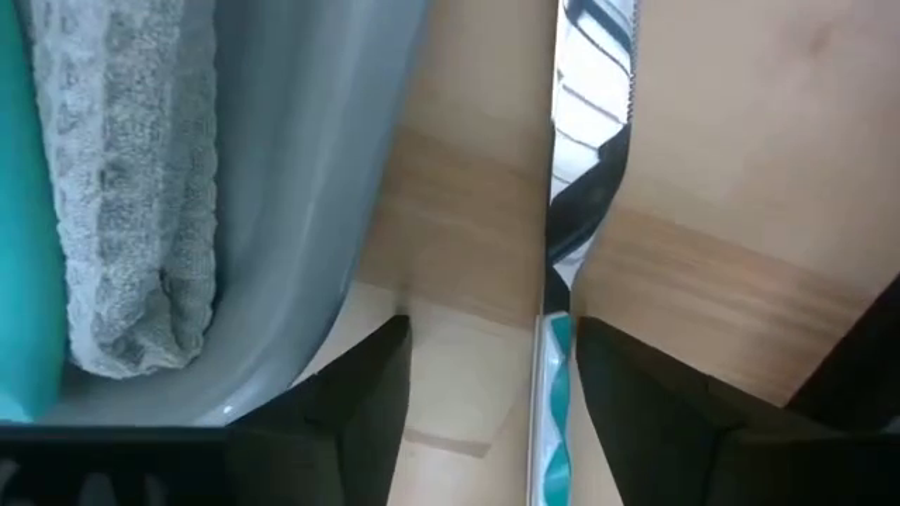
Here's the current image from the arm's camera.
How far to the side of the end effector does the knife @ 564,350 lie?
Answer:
Close to 1.4 cm to the right.
